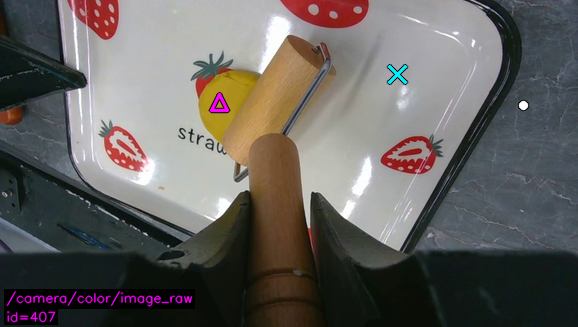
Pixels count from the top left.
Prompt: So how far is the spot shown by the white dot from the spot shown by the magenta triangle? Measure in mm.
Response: 221

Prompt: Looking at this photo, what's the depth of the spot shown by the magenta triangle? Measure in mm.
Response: 248

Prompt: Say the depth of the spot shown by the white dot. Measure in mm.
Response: 194

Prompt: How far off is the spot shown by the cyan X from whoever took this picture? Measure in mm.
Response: 206

